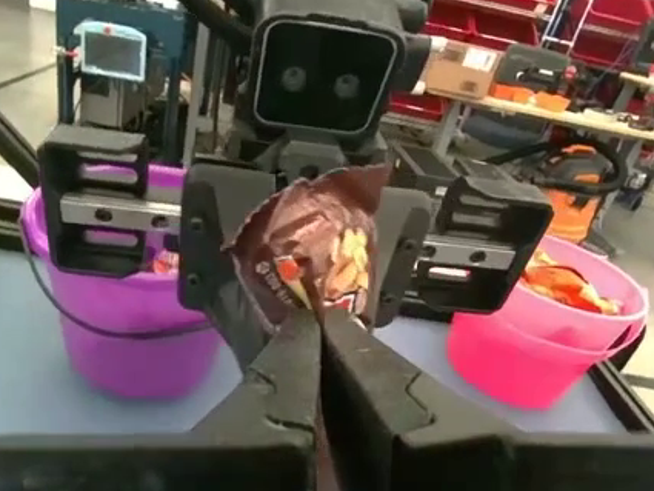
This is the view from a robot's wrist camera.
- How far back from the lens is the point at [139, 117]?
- about 8.5 ft
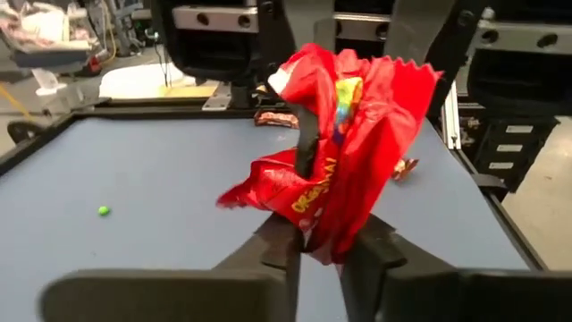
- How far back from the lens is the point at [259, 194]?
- about 0.3 ft
